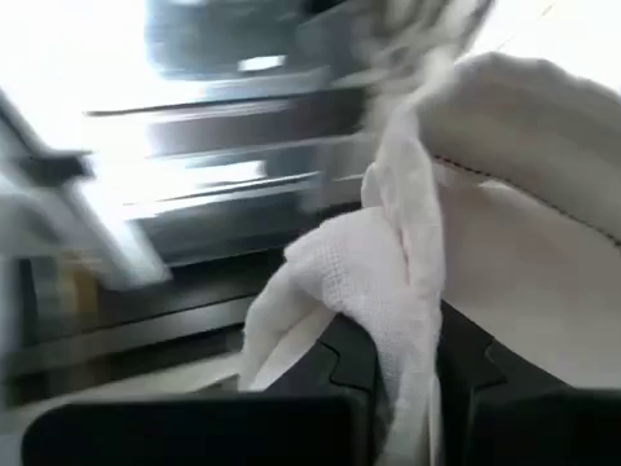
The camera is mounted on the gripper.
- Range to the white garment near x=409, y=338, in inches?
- approx. 2.8 inches
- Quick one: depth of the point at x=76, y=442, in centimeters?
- approx. 3.7 centimeters
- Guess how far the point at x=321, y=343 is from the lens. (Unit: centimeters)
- approx. 7.3 centimeters
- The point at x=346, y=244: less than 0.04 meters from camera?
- no
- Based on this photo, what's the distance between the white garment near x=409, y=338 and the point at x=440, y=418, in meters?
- approx. 0.016 meters
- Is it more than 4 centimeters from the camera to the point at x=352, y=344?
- yes
